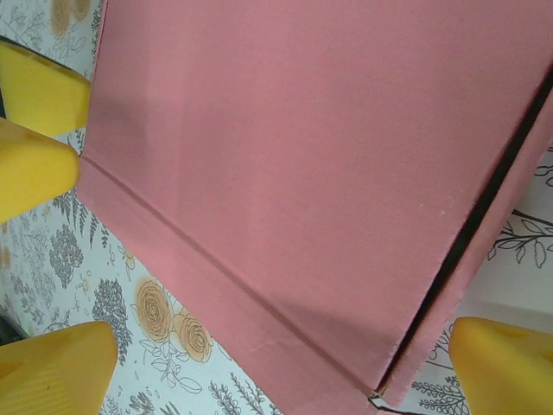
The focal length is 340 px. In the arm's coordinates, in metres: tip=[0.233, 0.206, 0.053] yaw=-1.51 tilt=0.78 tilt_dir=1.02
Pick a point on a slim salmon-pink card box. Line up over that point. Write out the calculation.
Slim salmon-pink card box: pixel (314, 168)
Spot straight below the gripper: (303, 325)
Offset right in the image ≈ 0.005 m
Offset up in the image ≈ 0.047 m
Image right, in the arm's axes = (cos(yaw), sin(yaw)) = (cos(-1.51), sin(-1.51)) = (0.061, -0.998)
Image up, in the arm's axes = (-sin(yaw), cos(yaw)) = (0.998, 0.061)
Move = offset right × image right + offset up × image up = 0.005 × (0.061, -0.998) + 0.047 × (0.998, 0.061) = (0.047, -0.002) m
Goal = tip + move = (0.233, 0.206) + (0.047, -0.002) = (0.280, 0.204) m
Distance to move = √(0.047² + (-0.002)²) = 0.047 m
Lined up before moving (within 0.02 m)? 0.047 ≥ 0.02, so no
